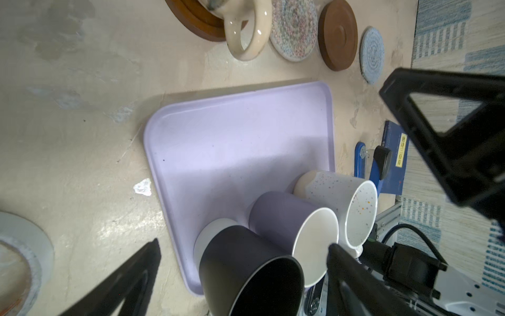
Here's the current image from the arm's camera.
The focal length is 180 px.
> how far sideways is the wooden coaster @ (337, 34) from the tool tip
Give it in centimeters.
16 centimeters to the right
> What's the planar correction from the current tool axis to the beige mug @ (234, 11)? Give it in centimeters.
1 centimeter to the left; 12 centimeters up
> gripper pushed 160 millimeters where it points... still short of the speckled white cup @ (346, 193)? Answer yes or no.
No
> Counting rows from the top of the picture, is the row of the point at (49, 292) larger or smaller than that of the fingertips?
Larger
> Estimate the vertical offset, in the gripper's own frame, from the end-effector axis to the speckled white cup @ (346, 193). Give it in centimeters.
6 centimeters down
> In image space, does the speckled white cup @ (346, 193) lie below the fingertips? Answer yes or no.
No
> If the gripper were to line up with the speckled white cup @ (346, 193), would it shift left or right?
Right
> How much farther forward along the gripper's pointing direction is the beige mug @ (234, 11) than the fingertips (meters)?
0.13 meters
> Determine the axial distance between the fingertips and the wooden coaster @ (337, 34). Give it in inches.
12 inches
